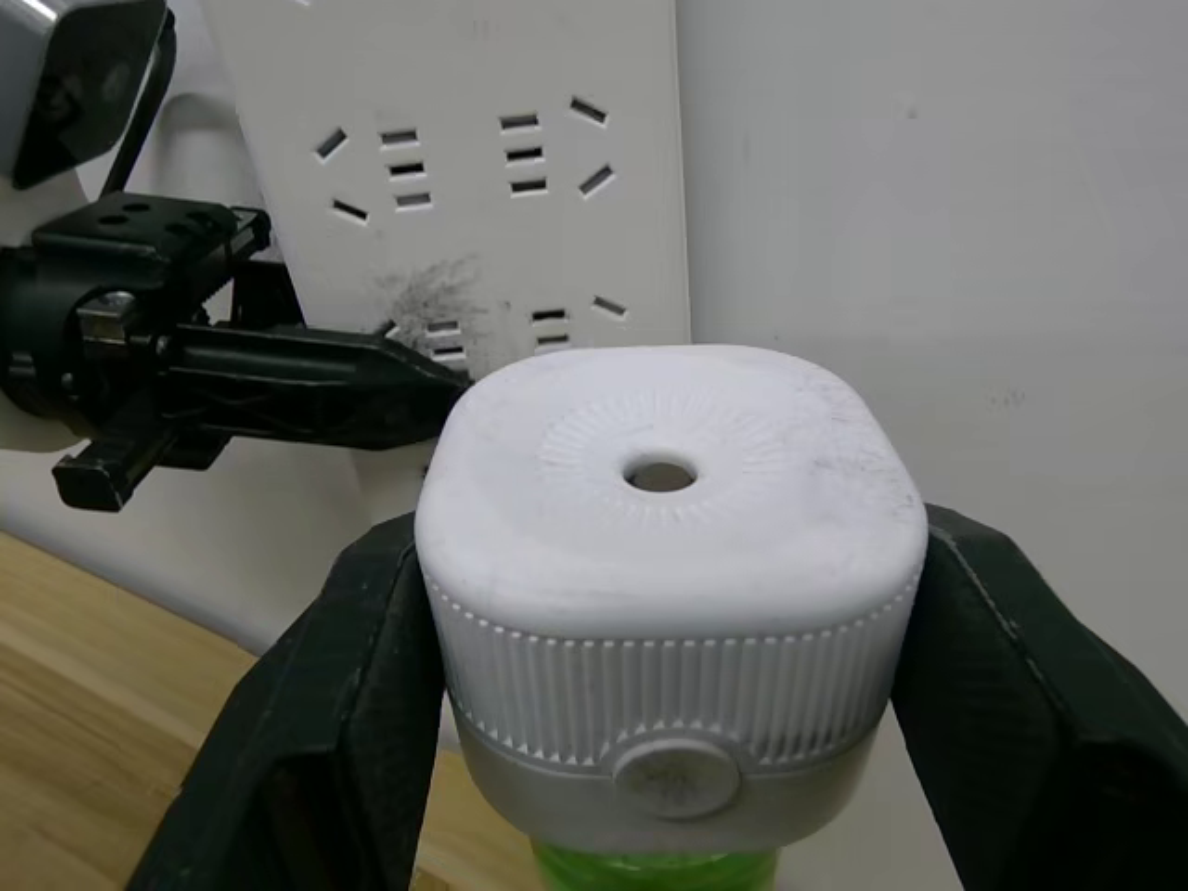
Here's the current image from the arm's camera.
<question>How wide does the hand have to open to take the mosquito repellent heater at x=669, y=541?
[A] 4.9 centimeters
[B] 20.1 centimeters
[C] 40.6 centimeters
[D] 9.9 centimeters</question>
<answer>[A]</answer>
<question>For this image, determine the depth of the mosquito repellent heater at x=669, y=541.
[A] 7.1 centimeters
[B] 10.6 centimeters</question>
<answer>[A]</answer>
